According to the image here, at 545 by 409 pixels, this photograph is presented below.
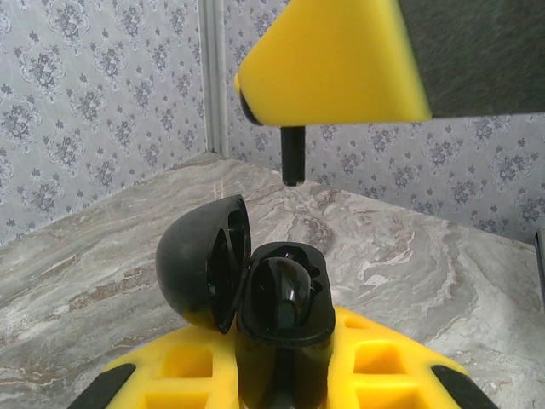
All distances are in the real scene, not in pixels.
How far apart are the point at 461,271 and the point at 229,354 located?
0.52 metres

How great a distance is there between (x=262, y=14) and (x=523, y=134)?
556 mm

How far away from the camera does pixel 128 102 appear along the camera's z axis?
65.1 cm

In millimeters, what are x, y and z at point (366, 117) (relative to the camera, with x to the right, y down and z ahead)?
(16, -14, 54)

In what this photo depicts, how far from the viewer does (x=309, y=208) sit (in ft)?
2.07

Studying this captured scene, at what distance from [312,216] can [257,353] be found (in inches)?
21.54

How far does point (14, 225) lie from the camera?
0.53m

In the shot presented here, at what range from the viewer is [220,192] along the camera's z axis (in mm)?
670

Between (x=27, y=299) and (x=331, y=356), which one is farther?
(x=27, y=299)

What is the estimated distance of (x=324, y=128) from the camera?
75.2 centimetres

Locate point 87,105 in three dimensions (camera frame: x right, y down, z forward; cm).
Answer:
(-32.1, -17.4, 58.0)

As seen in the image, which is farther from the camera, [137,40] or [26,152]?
[137,40]

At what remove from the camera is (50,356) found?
13.60 inches

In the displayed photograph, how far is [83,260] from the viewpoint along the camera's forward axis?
477mm

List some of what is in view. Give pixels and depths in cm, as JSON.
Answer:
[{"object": "charging case", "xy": [284, 308], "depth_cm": 6.7}]

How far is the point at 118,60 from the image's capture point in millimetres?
608

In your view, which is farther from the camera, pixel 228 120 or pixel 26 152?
pixel 228 120

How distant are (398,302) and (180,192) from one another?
0.44 metres
